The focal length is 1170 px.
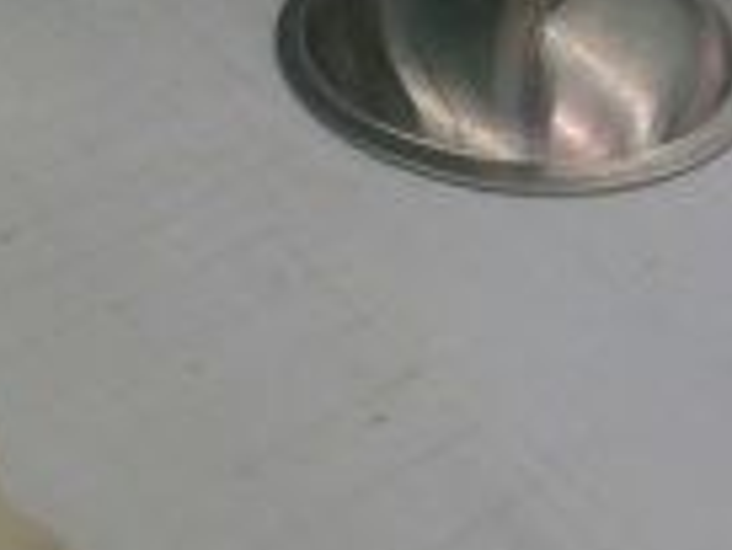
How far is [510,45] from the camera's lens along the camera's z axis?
0.360 m

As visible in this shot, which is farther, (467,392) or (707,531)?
(467,392)

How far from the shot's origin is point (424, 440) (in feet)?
0.861

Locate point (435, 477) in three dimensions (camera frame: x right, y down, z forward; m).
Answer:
(0.014, 0.043, 0.256)

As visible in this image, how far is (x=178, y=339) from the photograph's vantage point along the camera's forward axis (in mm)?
278

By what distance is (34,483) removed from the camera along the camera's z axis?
246mm

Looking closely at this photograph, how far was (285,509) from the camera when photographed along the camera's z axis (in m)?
0.247

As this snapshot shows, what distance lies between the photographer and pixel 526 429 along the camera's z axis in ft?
0.876

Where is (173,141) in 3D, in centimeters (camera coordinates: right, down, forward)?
(-5.6, -3.9, 33.2)

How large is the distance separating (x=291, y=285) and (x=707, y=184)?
118 millimetres

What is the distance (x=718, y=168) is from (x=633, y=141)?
0.077ft

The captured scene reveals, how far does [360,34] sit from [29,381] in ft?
0.527

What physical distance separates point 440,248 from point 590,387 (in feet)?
0.176

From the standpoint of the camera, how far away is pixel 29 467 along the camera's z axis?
0.249 m

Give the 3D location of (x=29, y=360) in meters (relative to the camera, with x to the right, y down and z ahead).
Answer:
(-0.081, 0.021, 0.270)

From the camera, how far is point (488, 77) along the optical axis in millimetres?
351

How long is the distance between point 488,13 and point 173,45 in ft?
0.324

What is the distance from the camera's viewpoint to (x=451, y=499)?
252mm

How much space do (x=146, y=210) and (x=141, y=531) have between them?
101 millimetres
